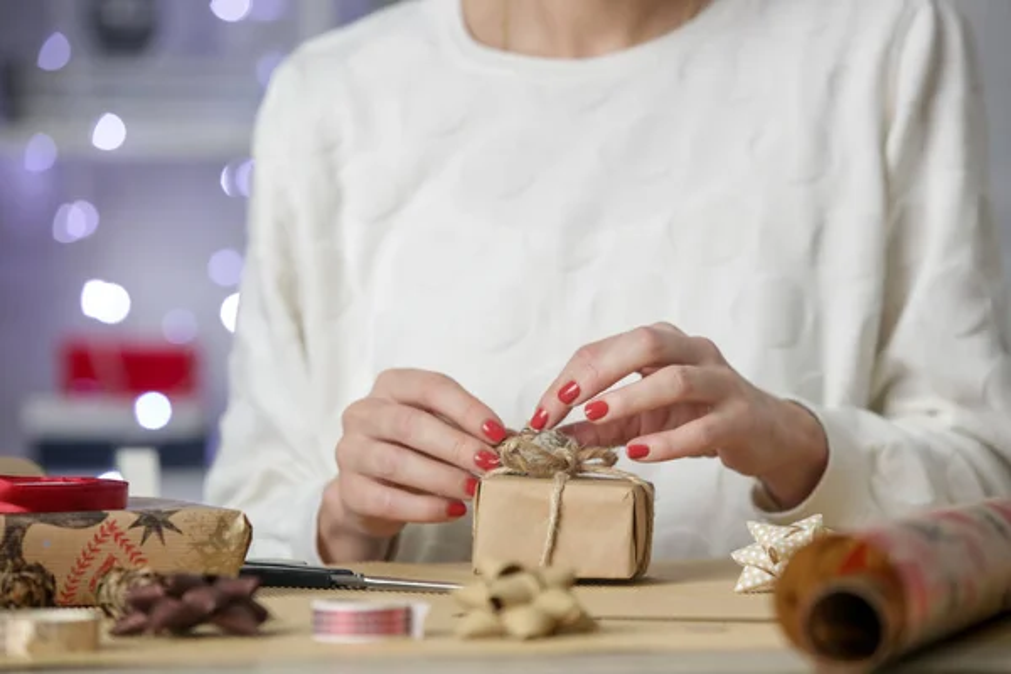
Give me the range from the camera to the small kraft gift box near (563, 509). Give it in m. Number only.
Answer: 1.49
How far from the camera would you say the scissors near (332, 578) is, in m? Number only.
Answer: 1.45
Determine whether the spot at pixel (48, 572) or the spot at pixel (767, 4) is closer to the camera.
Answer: spot at pixel (48, 572)
